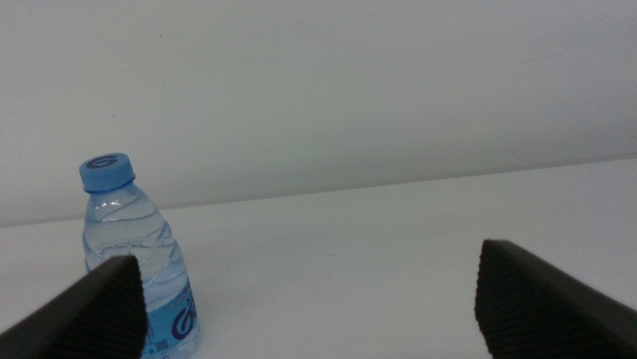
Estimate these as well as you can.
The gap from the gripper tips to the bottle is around 9.3 inches.
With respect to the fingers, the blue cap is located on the left.
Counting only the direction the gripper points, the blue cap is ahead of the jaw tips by 8.0 inches.
